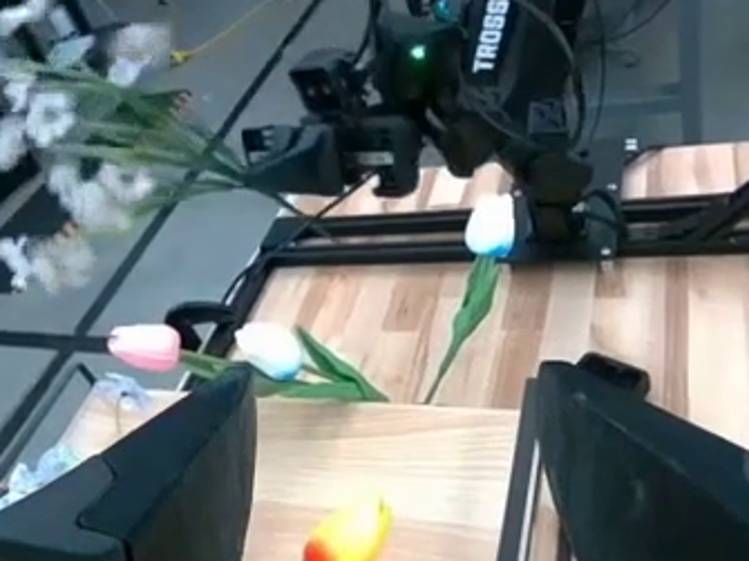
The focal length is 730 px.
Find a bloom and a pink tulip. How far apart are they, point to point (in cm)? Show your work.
Bloom: pixel (269, 343), depth ≈ 50.0 cm
Pink tulip: pixel (144, 345), depth ≈ 47.1 cm
Gap across the image ≈ 7.9 cm
Depth gap = 50.0 - 47.1 = 2.9 cm
Distance = sqrt(gap across the image^2 + depth gap^2) = sqrt(7.9^2 + 2.9^2) = 8.4 cm
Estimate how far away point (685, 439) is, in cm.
7.7
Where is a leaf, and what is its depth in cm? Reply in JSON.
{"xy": [477, 298], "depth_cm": 54.5}
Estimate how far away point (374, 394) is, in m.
0.55
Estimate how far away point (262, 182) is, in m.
0.56
